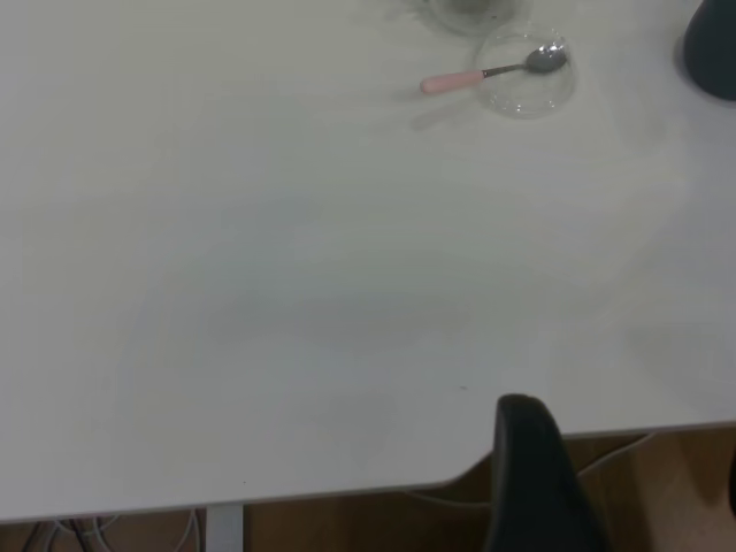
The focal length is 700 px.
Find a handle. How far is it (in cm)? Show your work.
Position in the image: (443, 83)
Edge pixels: (420, 87), (482, 78)
Size in the image = √((482 − 420)² + (87 − 78)²) = 63 px
True size ≈ 5.1 cm
Distance from the camera = focal length × true size / size in the image = 700 × 5.1 / 63 = 56.7 cm
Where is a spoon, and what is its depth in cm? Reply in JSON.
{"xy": [547, 58], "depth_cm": 59.2}
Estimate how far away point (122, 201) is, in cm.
53.1
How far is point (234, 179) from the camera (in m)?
0.541
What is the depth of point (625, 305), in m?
0.505
